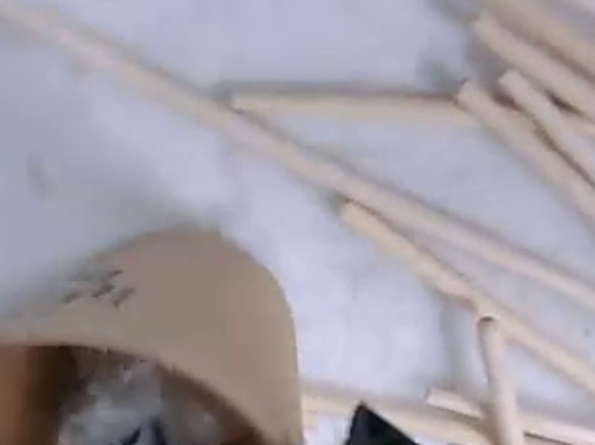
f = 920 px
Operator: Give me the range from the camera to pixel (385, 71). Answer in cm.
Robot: 18.9 cm
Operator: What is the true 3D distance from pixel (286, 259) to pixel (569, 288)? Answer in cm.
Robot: 6.1 cm
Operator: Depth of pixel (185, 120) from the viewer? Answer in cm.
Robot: 18.8 cm
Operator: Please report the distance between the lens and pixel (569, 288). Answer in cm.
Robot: 20.4 cm
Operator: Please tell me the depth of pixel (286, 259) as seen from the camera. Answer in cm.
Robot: 19.9 cm
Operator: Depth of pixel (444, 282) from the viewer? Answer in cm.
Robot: 20.2 cm
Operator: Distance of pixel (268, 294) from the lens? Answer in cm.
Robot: 18.2 cm
